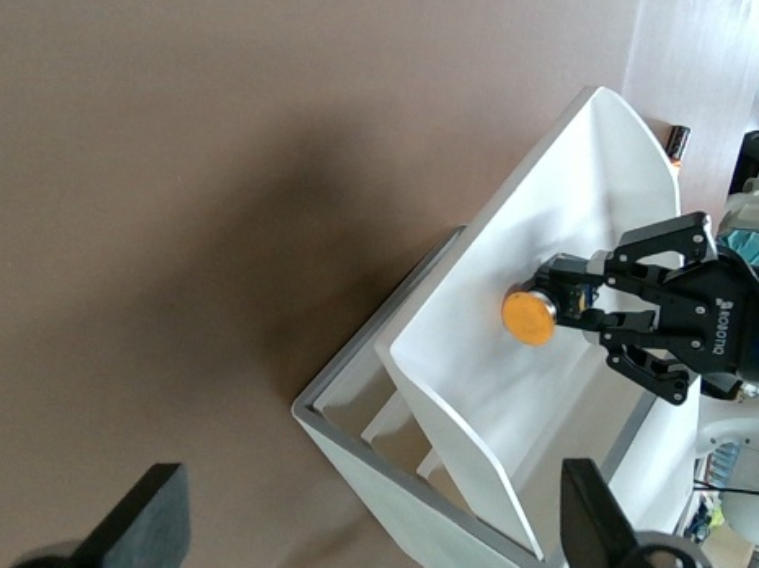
1. Identify whether the button at (531, 317) is left or right of the gripper in the image.
In the photo, the button at (531, 317) is found to the right of the gripper.
2. Give the horizontal offset in the image from the fingertips to the drawer at (544, 195). Use millimeters.
The TCP must translate sideways to align with the drawer at (544, 195), by 96 millimeters to the right.
3. How much farther forward along the tool axis is the button at (531, 317) than the fingertips, in millimeters?
The remaining forward travel before the fingers are even with the button at (531, 317) is 256 millimeters.
4. how far till the fingertips are even with the drawer at (544, 195)
Use millimeters.
Along the tool axis, the drawer at (544, 195) sits beyond the tool tip by 276 millimeters.
5. How much up-down offset separates the drawer at (544, 195) from the TCP's approach line in the tool frame, in millimeters?
The tool-frame vertical offset from the gripper line to the drawer at (544, 195) comes out to 66 millimeters up.
